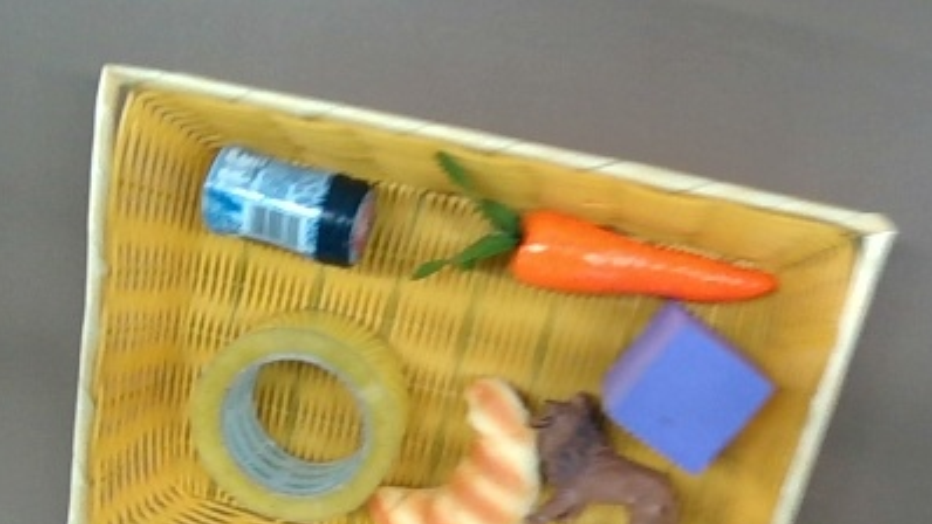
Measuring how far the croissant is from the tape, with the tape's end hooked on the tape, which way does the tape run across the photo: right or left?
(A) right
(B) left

(A)

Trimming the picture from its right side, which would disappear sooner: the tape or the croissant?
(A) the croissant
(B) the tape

(A)

